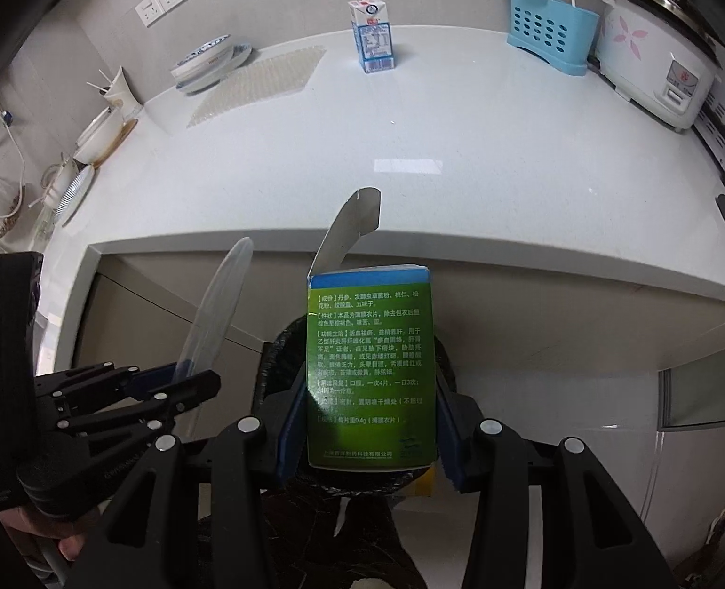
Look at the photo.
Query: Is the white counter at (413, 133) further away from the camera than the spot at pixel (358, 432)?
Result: Yes
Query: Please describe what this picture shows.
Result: A black gripper holds an open green box with Chinese text above a bin, in front of a white kitchen counter with dishes and other household items on it.
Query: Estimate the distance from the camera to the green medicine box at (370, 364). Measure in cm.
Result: About 10.0 cm
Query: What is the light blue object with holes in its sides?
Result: A plastic basket
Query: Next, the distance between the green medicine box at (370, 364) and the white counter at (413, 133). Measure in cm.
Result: About 23.5 cm
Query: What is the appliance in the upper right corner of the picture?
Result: A rice cooker
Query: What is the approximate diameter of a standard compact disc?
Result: A standard compact disc is about 12 centimetres in diameter.
